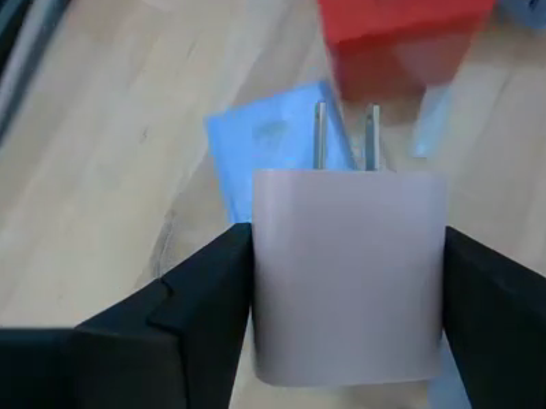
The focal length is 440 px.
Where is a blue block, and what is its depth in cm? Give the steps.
Pixel: (260, 134)
Edges: (218, 172), (344, 131)
Size in the image = sqrt((344 - 218)^2 + (172 - 131)^2) = 133 px
True size: about 4.4 cm
Distance from the camera = focal length * true size / size in the image = 440 * 4.4 / 133 = 14.6 cm
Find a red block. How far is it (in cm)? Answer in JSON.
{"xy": [400, 26], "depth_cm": 12.0}
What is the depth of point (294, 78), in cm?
18.1
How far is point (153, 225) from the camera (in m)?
0.178
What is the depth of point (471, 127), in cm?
16.7
